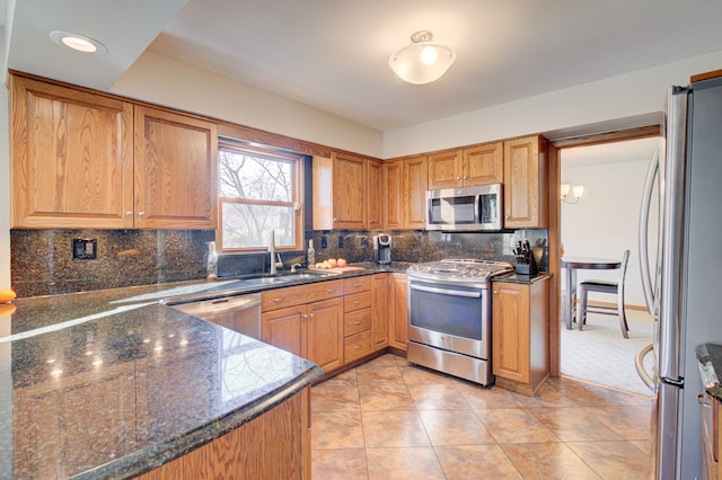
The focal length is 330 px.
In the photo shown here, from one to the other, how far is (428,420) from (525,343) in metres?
1.02

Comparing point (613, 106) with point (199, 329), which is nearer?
point (199, 329)

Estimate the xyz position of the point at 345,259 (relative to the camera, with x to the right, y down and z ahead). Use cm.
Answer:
(-18, 23, 386)

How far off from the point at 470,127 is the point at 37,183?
10.7 ft

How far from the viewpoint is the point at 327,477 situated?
1.77m

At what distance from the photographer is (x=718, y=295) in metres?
1.21

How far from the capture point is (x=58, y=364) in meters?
0.92

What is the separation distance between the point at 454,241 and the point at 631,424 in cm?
206

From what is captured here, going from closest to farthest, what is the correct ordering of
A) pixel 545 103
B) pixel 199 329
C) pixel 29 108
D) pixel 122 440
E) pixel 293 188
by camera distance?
1. pixel 122 440
2. pixel 199 329
3. pixel 29 108
4. pixel 545 103
5. pixel 293 188

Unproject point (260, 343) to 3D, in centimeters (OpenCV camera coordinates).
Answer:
(-34, 35, 111)

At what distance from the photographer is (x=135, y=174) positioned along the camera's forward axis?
209 centimetres

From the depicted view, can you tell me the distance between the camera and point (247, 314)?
230cm

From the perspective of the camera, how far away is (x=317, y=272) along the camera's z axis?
3.18 meters

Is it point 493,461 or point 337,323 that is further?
point 337,323

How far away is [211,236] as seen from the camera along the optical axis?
269cm

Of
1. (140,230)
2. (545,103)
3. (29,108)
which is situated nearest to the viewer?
(29,108)

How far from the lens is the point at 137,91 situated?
206 centimetres

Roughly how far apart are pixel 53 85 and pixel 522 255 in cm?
348

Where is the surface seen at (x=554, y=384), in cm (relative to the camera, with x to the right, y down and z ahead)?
(169, 126, 288)

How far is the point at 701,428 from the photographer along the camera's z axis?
1.24 metres

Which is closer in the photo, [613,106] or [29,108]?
[29,108]

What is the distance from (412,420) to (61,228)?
2.48 meters

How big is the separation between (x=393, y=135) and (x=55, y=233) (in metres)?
3.14
